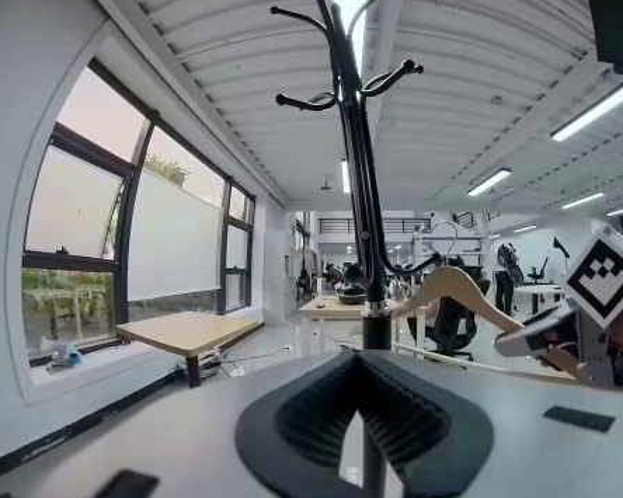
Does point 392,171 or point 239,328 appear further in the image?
point 392,171

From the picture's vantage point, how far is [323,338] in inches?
94.34

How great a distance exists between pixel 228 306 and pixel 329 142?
2.96m

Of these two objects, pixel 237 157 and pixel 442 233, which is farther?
pixel 442 233

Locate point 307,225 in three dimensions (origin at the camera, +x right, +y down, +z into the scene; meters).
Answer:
(-0.085, -0.530, 4.713)

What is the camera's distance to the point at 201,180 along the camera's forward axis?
8.877ft

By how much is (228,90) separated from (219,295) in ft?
8.65

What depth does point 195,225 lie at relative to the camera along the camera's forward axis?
266.3 centimetres

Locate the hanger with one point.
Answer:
[463, 296]

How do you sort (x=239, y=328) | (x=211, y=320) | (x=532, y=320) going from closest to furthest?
(x=532, y=320) < (x=239, y=328) < (x=211, y=320)

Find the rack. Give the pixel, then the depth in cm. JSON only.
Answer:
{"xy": [361, 177], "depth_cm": 32.6}

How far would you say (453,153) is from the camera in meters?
2.60

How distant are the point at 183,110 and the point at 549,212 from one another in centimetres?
714.8

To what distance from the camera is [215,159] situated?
9.091 feet

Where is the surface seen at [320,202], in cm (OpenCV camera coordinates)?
(19.0, -105.0, 474.9)

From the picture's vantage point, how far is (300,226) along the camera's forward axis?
4767mm

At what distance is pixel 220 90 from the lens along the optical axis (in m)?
1.88

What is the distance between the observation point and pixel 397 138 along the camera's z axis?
8.192 ft

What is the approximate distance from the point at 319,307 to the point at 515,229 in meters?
5.09
